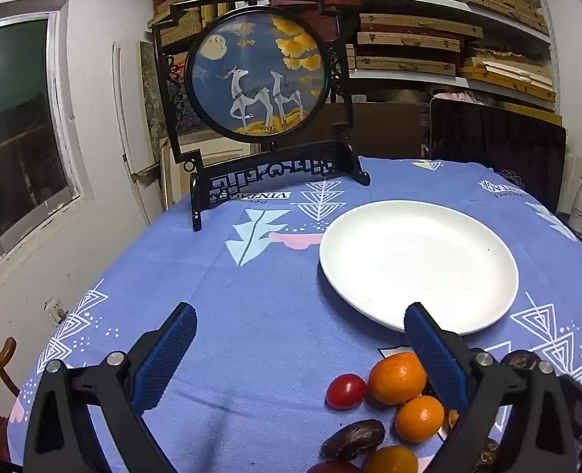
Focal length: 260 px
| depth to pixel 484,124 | 35.2 inches |
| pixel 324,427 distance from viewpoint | 6.1 inches |
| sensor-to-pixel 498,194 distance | 16.9 inches |
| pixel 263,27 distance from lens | 15.0 inches |
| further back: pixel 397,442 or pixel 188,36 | pixel 188,36 |
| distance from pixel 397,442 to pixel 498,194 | 21.7 inches |
